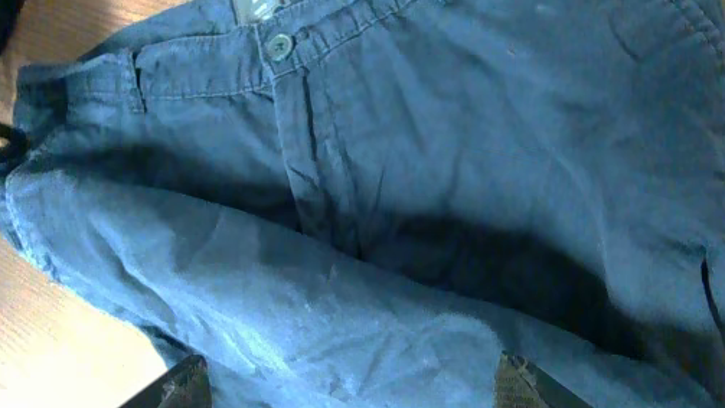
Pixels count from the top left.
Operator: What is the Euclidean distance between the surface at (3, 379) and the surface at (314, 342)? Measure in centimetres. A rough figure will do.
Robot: Straight line: 35 cm.
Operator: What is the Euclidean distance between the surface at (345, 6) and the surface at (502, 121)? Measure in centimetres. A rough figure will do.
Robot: Straight line: 11 cm.
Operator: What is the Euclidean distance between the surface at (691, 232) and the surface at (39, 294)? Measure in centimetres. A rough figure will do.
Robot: Straight line: 44 cm.
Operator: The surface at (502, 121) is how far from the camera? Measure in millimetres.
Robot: 244 mm from the camera.
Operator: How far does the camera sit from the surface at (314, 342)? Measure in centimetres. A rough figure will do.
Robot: Estimated at 20 cm.
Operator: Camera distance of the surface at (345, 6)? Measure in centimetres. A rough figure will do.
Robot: About 27 cm from the camera.
